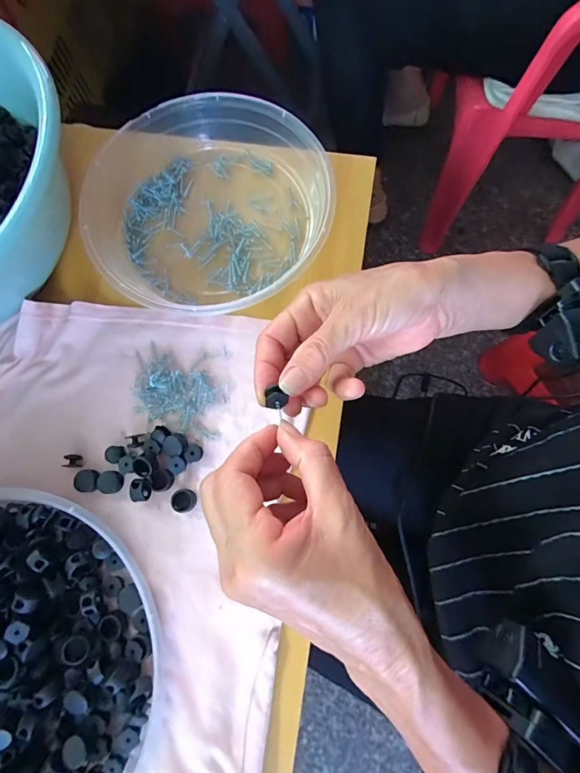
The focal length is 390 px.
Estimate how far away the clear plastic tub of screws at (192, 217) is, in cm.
33.3
